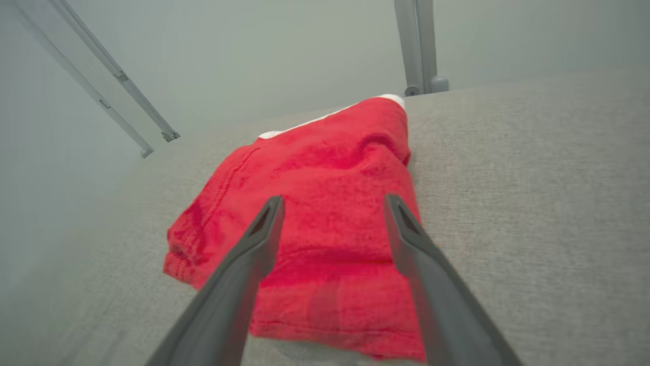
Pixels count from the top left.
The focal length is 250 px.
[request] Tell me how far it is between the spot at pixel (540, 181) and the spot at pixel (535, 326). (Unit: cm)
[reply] 9.7
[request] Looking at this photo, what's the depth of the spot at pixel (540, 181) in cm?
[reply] 16.7
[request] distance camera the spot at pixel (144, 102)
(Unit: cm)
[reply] 98.7
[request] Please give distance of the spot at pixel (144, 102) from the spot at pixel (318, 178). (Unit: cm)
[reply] 113.7
